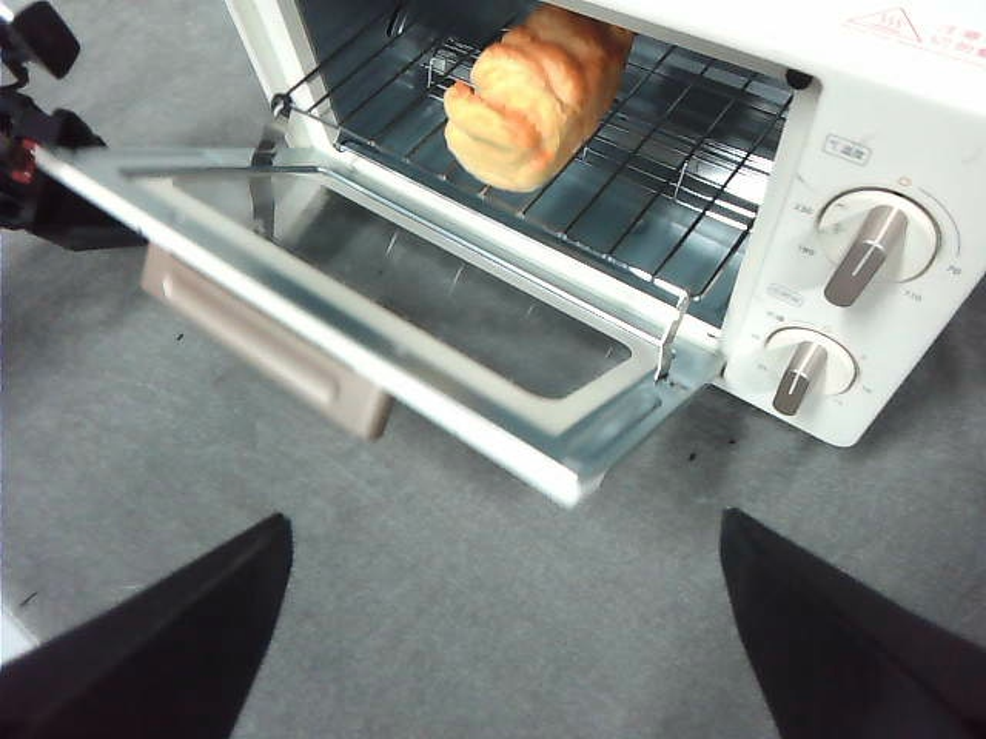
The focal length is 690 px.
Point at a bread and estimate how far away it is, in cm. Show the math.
Location: (532, 93)
Edges: (487, 46), (587, 138)
Span in the image = sqrt((587 - 487)^2 + (138 - 46)^2) = 136 px
True span ≈ 6.2 cm
Distance = focal length * true span / span in the image = 690 * 6.2 / 136 = 31.5 cm
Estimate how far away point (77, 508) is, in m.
0.367
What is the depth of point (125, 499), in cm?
36.8
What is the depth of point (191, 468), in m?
0.375
